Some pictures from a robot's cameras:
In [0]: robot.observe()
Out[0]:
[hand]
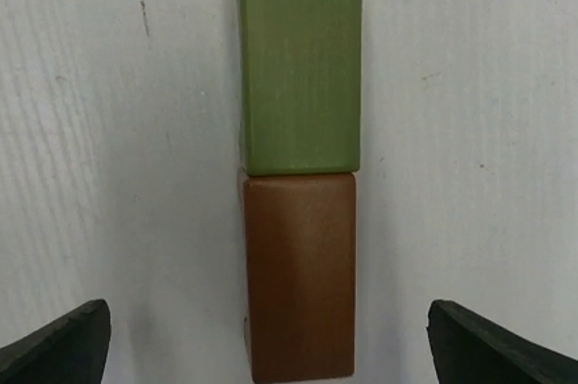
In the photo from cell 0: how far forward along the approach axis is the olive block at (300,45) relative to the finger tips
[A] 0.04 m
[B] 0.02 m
A
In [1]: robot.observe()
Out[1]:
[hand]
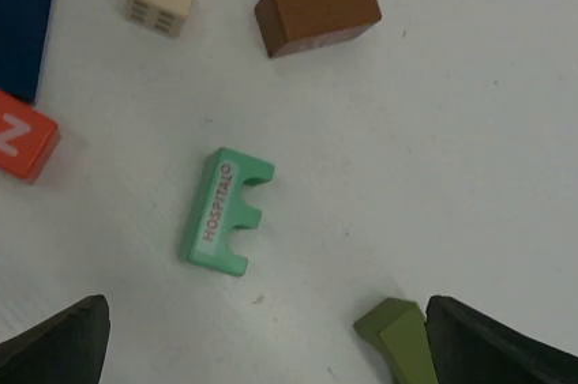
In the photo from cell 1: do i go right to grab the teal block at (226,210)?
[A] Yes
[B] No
B
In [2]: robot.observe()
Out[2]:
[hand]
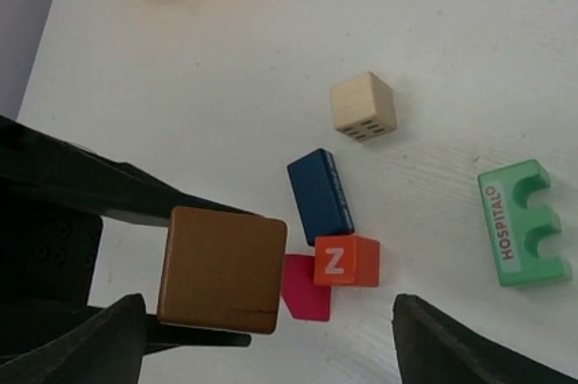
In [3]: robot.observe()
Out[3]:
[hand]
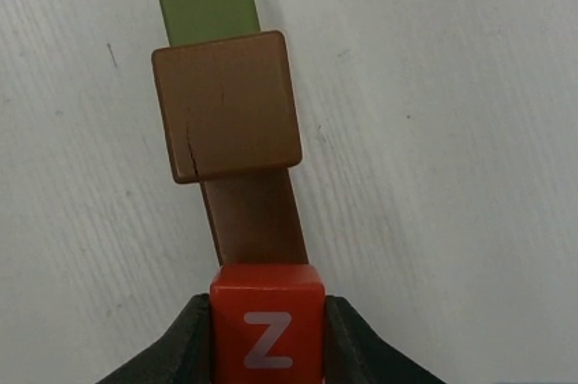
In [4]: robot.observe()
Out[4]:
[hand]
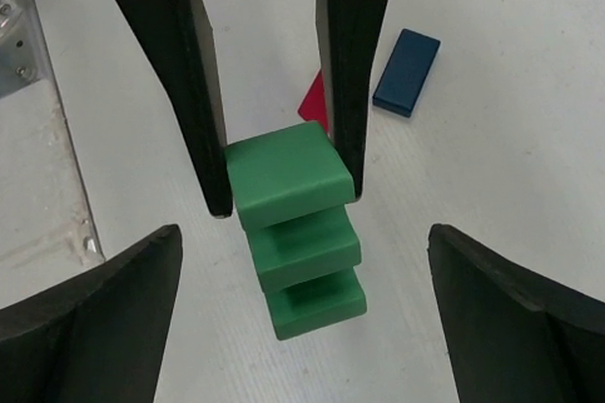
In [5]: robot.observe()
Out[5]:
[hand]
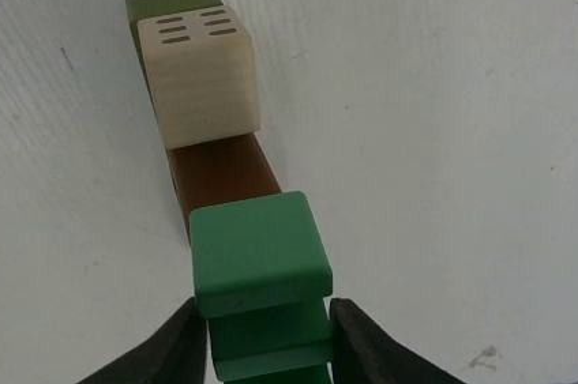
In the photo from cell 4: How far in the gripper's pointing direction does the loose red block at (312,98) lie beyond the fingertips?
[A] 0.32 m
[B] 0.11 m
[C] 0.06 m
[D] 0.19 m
D
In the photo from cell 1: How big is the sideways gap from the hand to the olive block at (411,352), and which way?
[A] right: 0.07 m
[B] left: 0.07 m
A
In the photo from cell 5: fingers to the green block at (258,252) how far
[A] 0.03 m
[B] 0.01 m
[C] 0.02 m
A
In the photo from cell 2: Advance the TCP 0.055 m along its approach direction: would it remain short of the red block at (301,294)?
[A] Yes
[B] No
A
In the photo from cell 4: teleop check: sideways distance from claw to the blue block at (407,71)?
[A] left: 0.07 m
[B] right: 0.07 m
B
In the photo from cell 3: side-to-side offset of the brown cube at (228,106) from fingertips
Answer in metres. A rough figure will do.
Left: 0.01 m.
